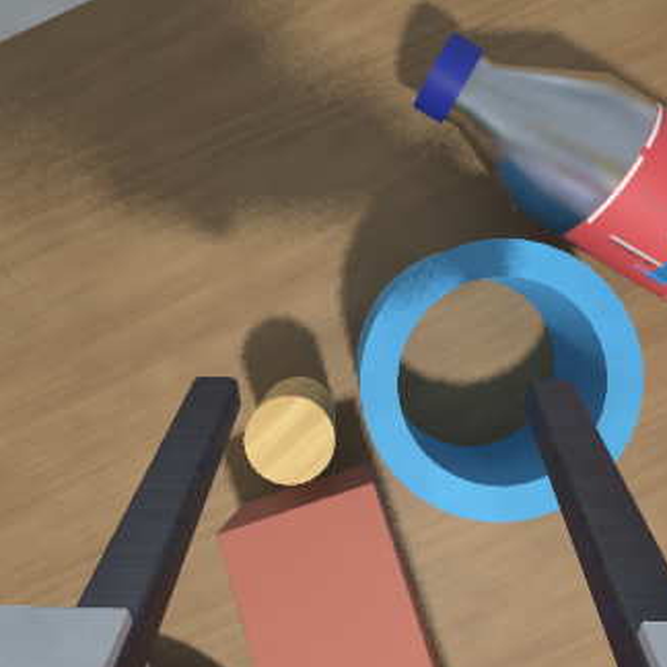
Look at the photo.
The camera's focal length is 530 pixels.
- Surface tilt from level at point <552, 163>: 41 deg
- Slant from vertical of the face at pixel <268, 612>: 81 deg
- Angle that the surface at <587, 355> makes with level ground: 90 deg
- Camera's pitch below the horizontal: 85 deg
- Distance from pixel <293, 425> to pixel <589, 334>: 11.5cm
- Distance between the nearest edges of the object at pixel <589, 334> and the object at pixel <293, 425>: 1.2cm
